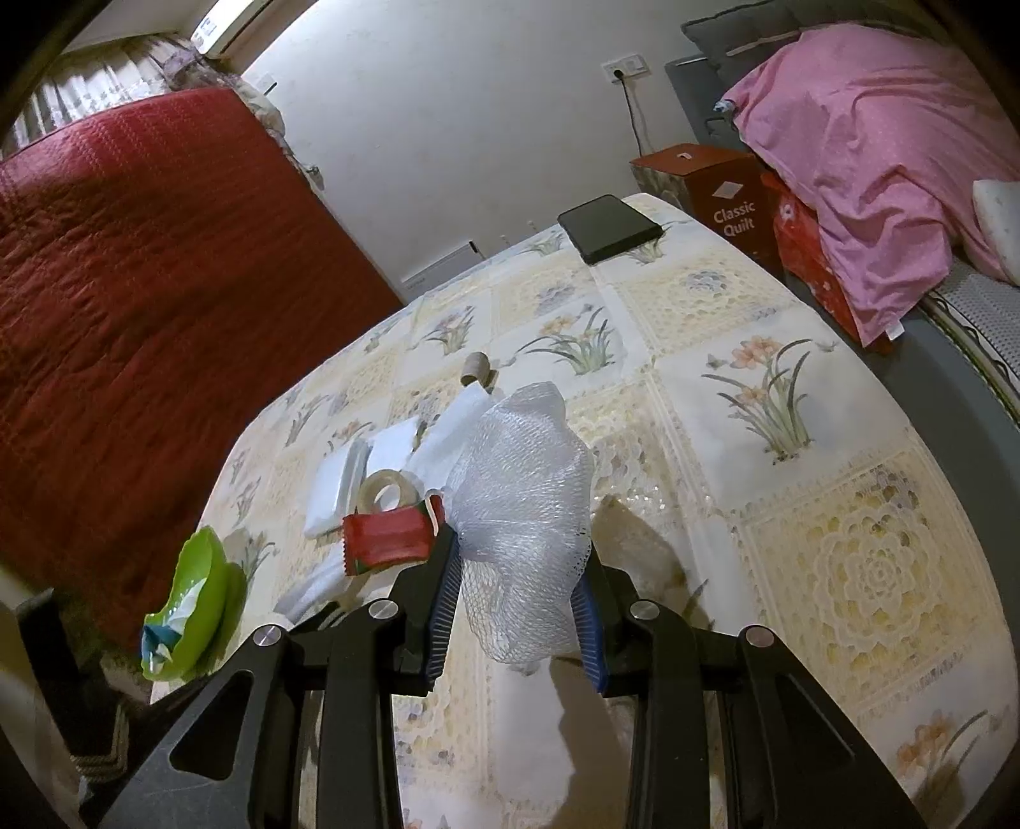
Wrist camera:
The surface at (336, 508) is 19 mm above the table.
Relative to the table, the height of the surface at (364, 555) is 19 mm.
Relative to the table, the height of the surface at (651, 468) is 0 mm.
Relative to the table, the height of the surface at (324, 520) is 16 mm.
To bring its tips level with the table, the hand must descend 45 mm.
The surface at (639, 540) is 0 mm above the table.
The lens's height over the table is 150 mm.
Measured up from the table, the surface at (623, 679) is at 72 mm.
